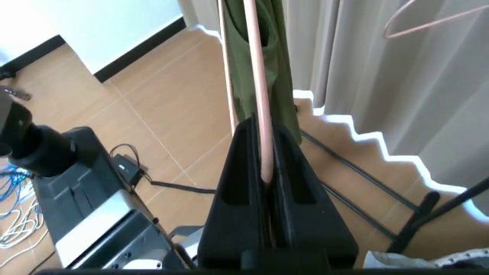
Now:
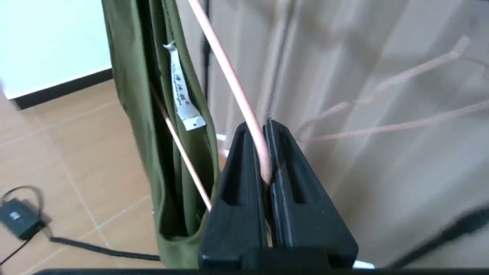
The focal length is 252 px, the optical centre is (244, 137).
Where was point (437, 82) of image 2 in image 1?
out of view
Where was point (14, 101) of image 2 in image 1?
[95, 76]
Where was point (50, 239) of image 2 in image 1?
[151, 183]
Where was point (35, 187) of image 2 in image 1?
[129, 144]
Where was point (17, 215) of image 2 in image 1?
[123, 166]
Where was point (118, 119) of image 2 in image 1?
[181, 76]
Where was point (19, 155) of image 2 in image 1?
[111, 120]
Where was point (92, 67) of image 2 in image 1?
[148, 31]
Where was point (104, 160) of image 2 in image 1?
[177, 114]
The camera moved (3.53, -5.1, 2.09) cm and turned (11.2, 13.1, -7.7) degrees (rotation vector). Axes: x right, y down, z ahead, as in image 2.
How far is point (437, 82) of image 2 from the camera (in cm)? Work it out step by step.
Same point in image 1: out of view, so can't triangulate
Depth by eye ≈ 55.6 cm
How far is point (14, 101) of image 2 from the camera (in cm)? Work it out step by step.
Same point in image 1: (95, 76)
Lens distortion: small
Without the rotation = (95, 76) rotated by (-11.2, -13.1, 7.7) degrees = (20, 94)
Shift in y = 94 - 101 = -7 px, too small to triangulate
Depth by eye ≈ 147.7 cm
